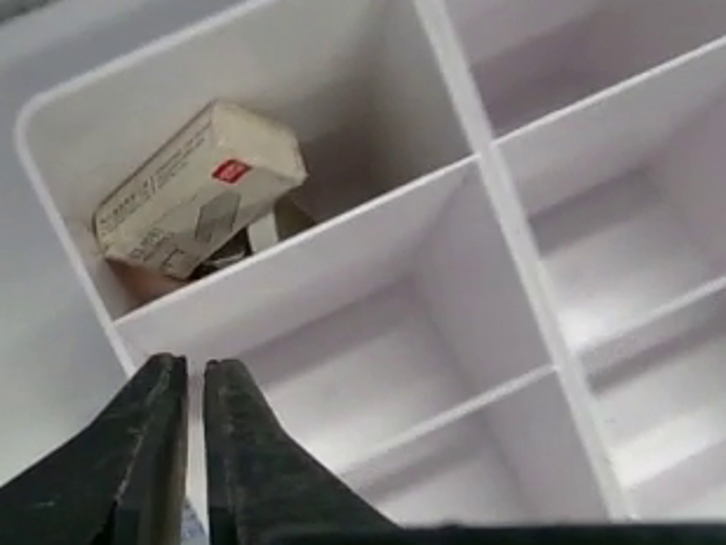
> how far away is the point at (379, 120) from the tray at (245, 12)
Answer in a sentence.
Going straight from the tray at (245, 12) to the point at (379, 120) covers 80 mm.
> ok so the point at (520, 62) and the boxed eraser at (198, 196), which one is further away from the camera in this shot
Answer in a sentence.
Between the point at (520, 62) and the boxed eraser at (198, 196), the object deeper in the scene is the point at (520, 62).
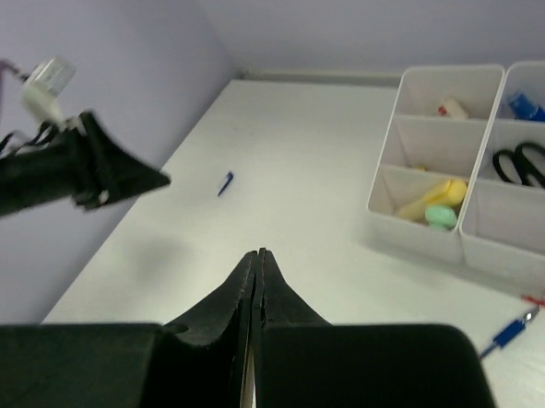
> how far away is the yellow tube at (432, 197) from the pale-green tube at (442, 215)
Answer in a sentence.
Going straight from the pale-green tube at (442, 215) to the yellow tube at (432, 197) covers 56 mm.
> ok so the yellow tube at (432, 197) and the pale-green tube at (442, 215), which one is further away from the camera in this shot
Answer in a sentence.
Between the yellow tube at (432, 197) and the pale-green tube at (442, 215), the object deeper in the scene is the yellow tube.
